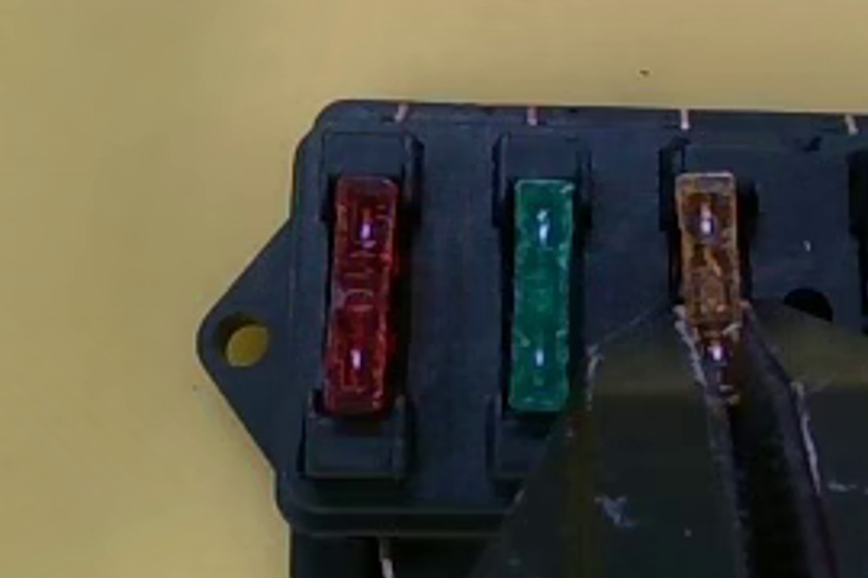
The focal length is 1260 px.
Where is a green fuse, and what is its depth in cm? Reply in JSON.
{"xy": [544, 293], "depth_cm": 11.2}
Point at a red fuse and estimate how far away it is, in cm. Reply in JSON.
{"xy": [361, 293], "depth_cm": 10.9}
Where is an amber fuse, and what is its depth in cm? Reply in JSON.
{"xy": [705, 242], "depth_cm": 11.3}
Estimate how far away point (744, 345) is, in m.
0.095
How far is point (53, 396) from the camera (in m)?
0.130
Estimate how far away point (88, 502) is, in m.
0.128
